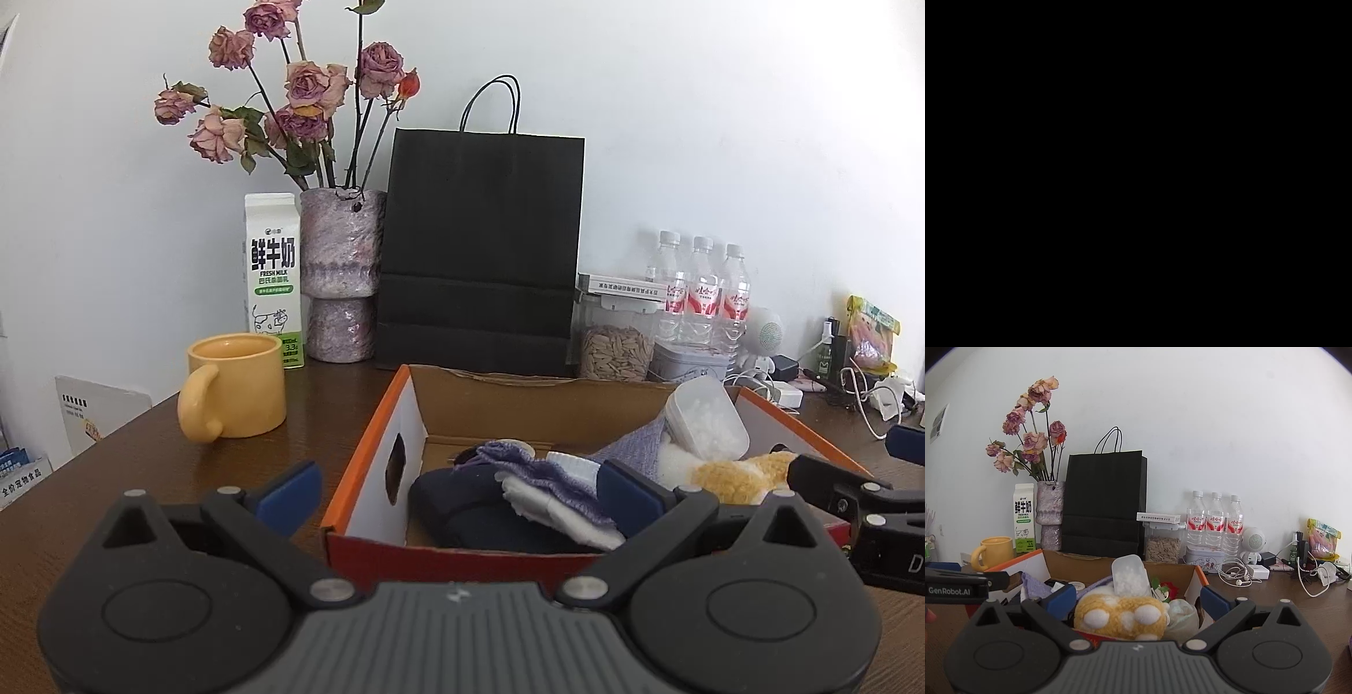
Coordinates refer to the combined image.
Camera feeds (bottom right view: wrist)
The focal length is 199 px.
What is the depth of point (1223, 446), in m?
0.57
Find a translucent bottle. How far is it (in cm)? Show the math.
Pixel: (1130, 578)
Endpoints: (1113, 578), (1147, 574)
Span in the image = sqrt((1147 - 1113)^2 + (578 - 574)^2) = 34 px
Physical span ≈ 4.7 cm
Distance from the camera = focal length * physical span / span in the image = 199 * 4.7 / 34 = 27.5 cm
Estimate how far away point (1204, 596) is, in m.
0.12
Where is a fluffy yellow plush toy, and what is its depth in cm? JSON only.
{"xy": [1120, 616], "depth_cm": 18.6}
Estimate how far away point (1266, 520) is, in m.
0.59
